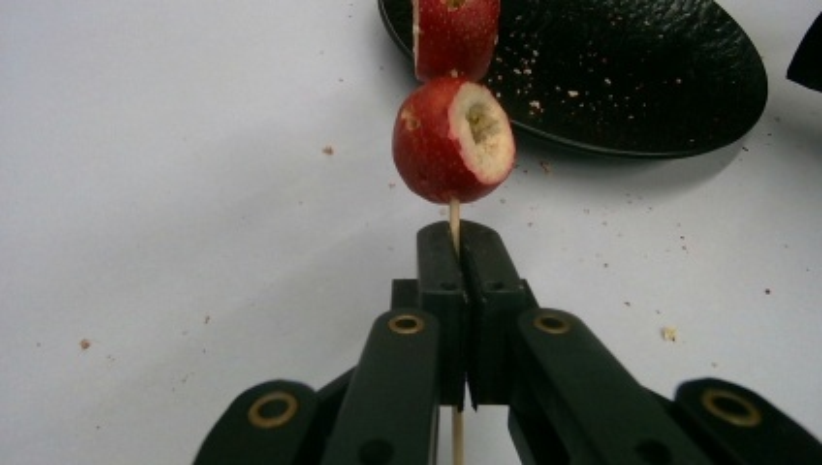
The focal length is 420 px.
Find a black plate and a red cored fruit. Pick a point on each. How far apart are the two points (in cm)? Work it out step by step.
Black plate: at (629, 78), depth ~ 22.2 cm
Red cored fruit: at (454, 150), depth ~ 8.6 cm
Difference in the image plane ~ 12.5 cm
Depth difference = 22.2 - 8.6 = 13.6 cm
Total distance = sqrt(difference in the image plane**2 + depth difference**2) = sqrt(12.5**2 + 13.6**2) = 18.5 cm
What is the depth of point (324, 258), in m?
0.15
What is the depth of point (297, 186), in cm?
16.9
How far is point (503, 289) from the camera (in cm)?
7.7
